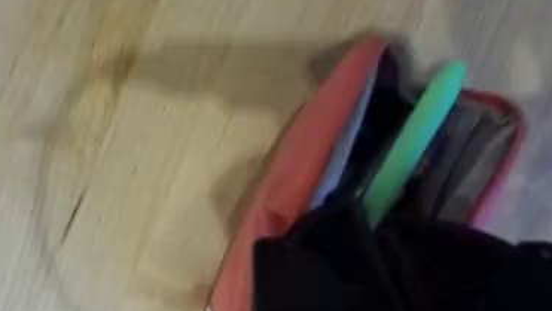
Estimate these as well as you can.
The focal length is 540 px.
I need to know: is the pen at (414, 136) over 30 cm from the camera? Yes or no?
no
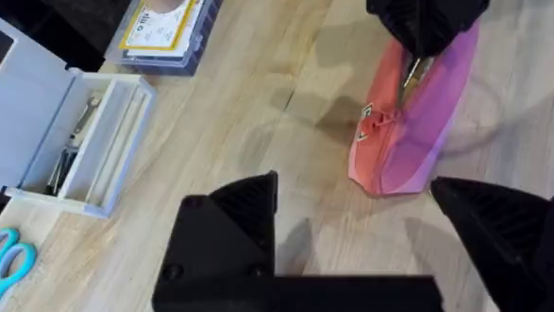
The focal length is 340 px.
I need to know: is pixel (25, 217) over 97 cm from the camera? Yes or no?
no
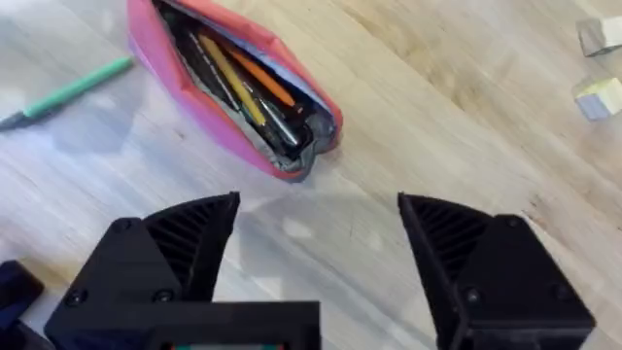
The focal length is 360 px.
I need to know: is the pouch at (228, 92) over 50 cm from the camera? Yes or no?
no
